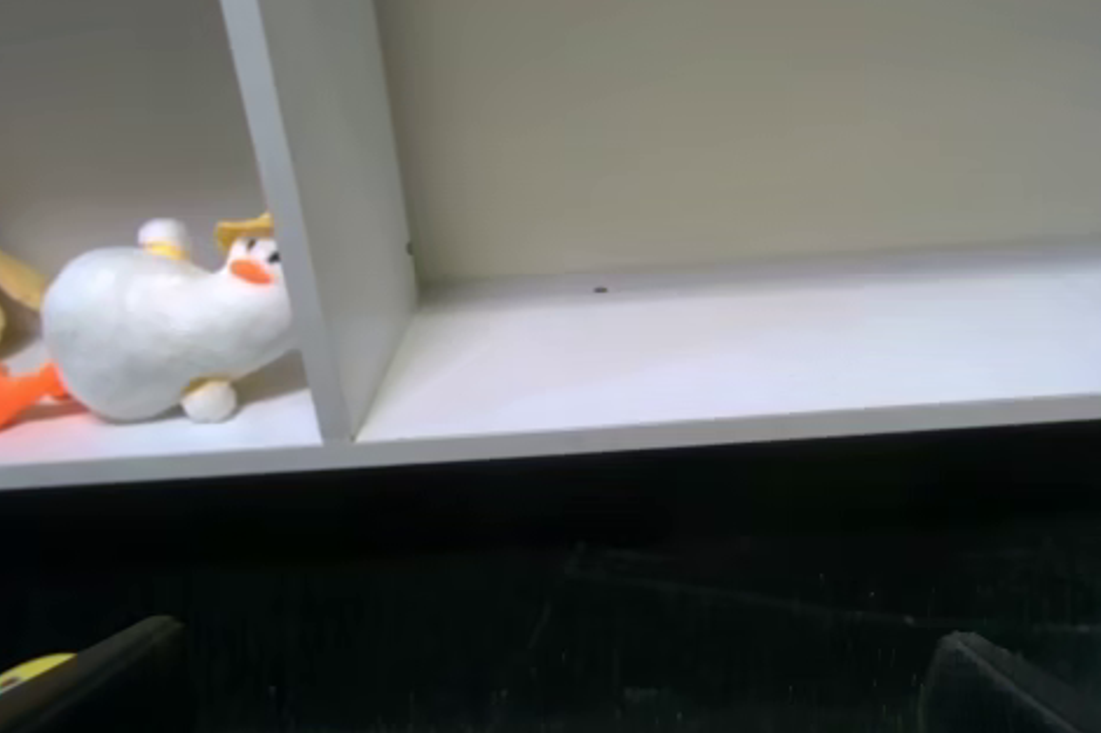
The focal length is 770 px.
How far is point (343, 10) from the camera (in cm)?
34.7
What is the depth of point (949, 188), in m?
0.47
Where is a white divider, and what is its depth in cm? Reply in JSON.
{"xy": [301, 17], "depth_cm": 28.6}
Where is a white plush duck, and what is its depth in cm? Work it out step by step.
Pixel: (160, 329)
Edge pixels: (107, 250), (119, 420)
Span in the image = √((119 - 107)² + (420 - 250)²) = 170 px
Physical span ≈ 7.3 cm
Depth = focal length × physical span / span in the image = 770 × 7.3 / 170 = 33.1 cm
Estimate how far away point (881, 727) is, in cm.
27.3
